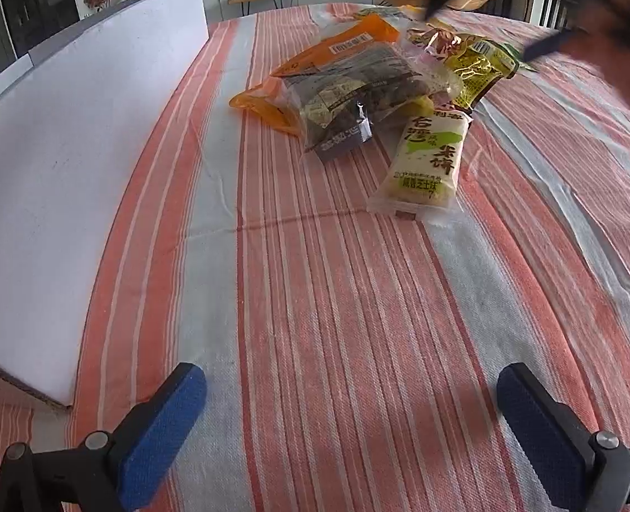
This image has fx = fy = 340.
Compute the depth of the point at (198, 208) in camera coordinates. 6.8 inches.
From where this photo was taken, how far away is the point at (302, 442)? 3.9 inches.
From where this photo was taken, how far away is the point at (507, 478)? 3.2 inches.
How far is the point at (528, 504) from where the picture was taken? 2.9 inches.
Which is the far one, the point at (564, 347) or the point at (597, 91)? The point at (597, 91).
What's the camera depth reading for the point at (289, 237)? 6.0 inches.
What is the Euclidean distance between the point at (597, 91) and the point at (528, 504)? 16.9 inches.
